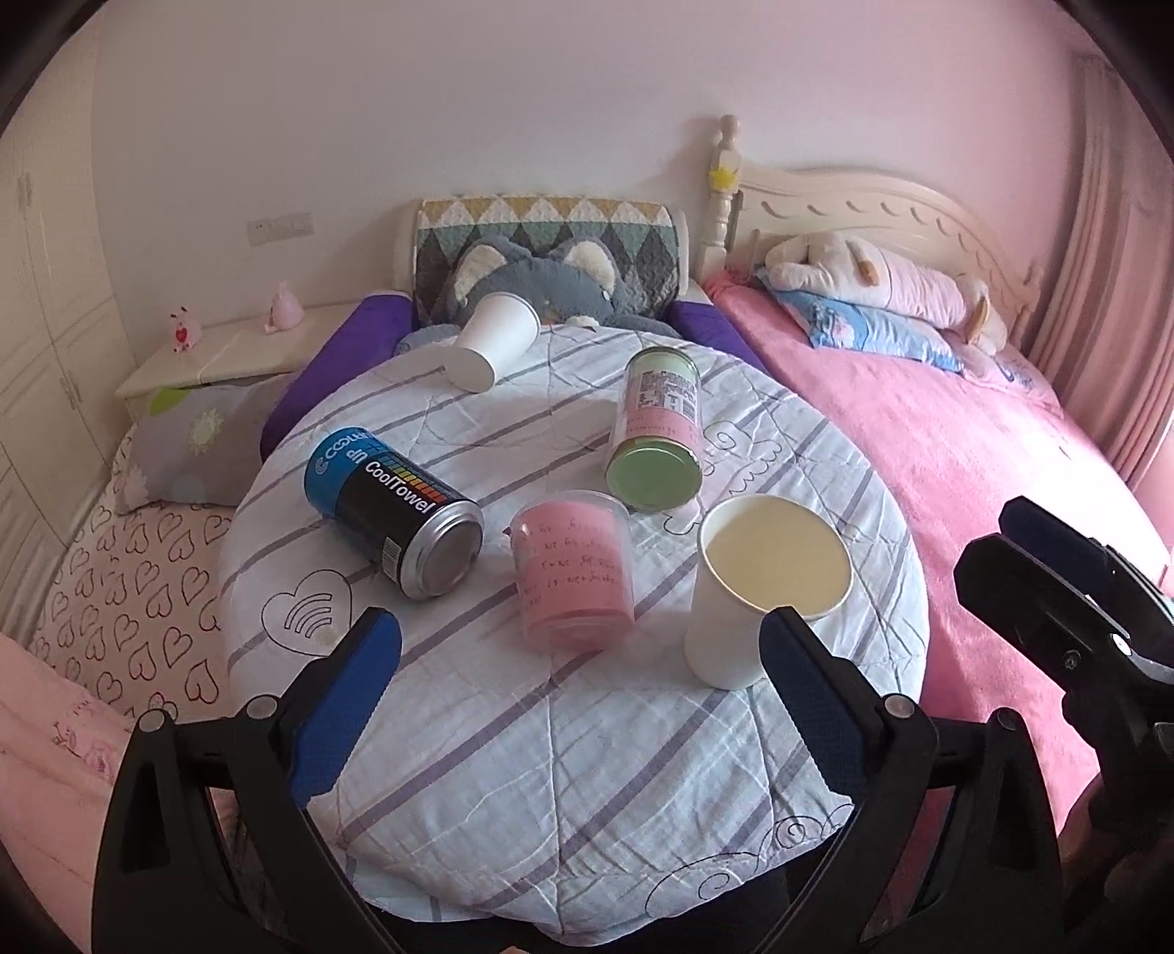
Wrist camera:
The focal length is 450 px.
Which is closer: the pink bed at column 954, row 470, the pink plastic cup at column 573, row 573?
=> pink plastic cup
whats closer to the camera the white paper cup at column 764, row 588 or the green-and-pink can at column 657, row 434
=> white paper cup
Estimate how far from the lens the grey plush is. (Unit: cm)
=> 91.7
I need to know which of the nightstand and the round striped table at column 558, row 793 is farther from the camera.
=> nightstand
